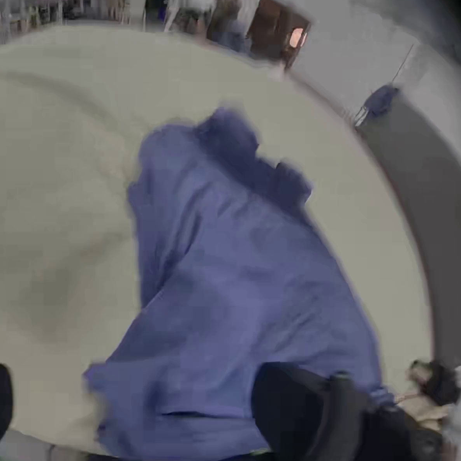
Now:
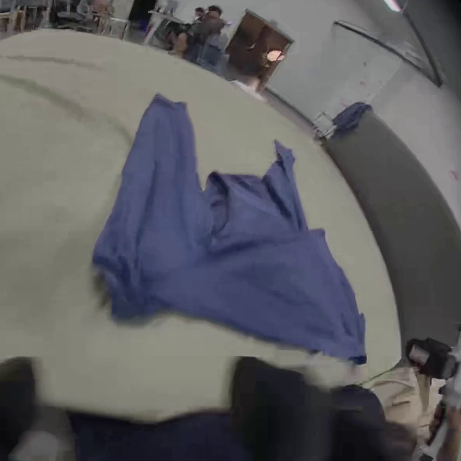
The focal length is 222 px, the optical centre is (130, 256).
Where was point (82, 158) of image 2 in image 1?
[99, 163]
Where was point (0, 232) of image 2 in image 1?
[7, 257]
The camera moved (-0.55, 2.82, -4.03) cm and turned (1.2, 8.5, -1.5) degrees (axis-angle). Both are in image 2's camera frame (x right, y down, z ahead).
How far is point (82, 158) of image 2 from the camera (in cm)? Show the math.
Same point in image 1: (99, 163)
Lens distortion: too large to triangulate
Depth ≈ 29.2 cm
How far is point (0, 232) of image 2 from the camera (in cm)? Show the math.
Same point in image 1: (7, 257)
Lens distortion: too large to triangulate
Depth ≈ 21.4 cm
